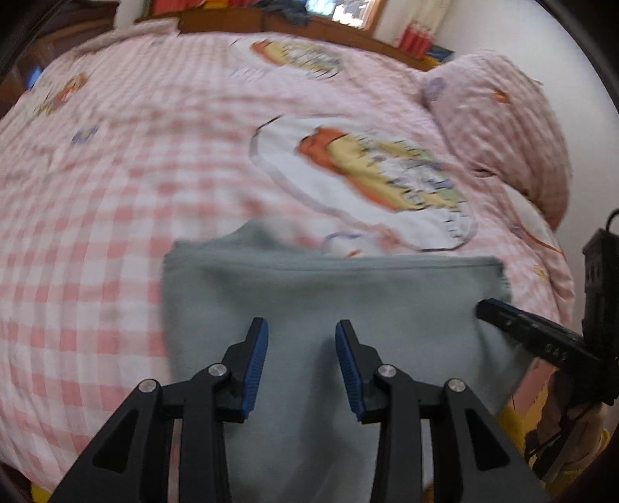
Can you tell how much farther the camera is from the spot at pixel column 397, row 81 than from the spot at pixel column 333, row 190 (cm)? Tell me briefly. Roughly 41.3 centimetres farther from the camera.
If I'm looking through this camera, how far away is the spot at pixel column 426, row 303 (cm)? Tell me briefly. 15.8 centimetres or so.
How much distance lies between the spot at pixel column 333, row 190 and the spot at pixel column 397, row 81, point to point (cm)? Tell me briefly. 81.5 centimetres
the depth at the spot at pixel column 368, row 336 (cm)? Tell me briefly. 13.9 centimetres.
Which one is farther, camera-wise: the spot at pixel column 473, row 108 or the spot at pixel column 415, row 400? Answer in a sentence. It would be the spot at pixel column 473, row 108.
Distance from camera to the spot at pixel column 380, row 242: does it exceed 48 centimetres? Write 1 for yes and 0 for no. 0
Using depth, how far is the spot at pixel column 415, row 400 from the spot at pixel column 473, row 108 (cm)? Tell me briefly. About 65.0 centimetres, straight-line.
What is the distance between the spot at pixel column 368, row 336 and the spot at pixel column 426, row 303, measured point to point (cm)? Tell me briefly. Somewhere around 5.7 centimetres.
